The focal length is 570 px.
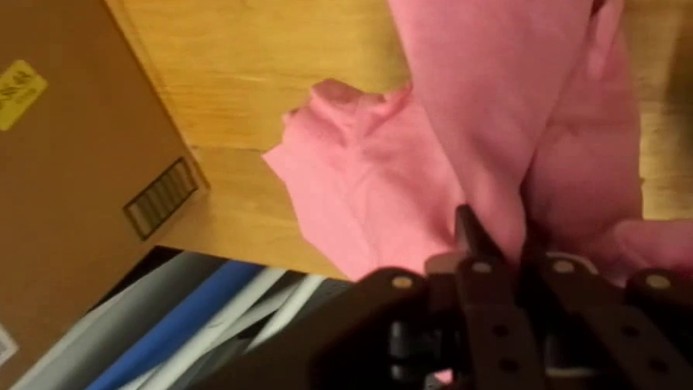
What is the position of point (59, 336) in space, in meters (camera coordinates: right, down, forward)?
(-0.212, 0.104, 0.445)

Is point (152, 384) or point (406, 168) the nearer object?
point (406, 168)

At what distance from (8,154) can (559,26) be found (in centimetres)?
37.5

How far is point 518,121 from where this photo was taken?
0.177 metres

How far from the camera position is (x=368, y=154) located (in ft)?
0.680

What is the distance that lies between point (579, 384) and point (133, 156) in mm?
457

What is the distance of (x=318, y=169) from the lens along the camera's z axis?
0.227 m

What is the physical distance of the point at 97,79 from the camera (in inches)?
18.14

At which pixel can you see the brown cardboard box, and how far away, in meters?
[35,178], 0.422 meters

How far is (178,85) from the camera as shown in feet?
1.609

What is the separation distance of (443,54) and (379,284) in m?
0.104

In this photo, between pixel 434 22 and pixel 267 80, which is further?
pixel 267 80

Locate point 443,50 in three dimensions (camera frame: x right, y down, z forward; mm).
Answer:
(34, -50, 194)

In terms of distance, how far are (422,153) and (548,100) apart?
0.047 metres

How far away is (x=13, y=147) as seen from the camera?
1.340 feet

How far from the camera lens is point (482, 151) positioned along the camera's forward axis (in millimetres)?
177

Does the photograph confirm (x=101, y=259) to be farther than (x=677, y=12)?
Yes

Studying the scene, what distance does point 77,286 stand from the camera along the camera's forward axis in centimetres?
45.4
